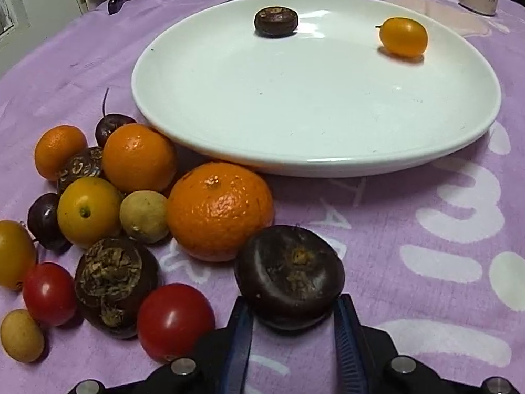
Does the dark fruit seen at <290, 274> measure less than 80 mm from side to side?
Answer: yes
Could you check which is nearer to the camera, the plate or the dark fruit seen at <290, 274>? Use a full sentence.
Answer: Weighing the plate against the dark fruit seen at <290, 274> for camera distance, the nearer is the dark fruit.
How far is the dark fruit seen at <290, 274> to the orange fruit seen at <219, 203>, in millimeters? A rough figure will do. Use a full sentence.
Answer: The segment joining the dark fruit seen at <290, 274> and the orange fruit seen at <219, 203> has a length of 38 mm.
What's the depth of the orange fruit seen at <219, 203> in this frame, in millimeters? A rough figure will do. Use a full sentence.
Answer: In this image, the depth of the orange fruit seen at <219, 203> is roughly 121 mm.
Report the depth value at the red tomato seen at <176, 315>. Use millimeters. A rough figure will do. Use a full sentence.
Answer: Measured from the camera, the red tomato seen at <176, 315> is 102 mm away.
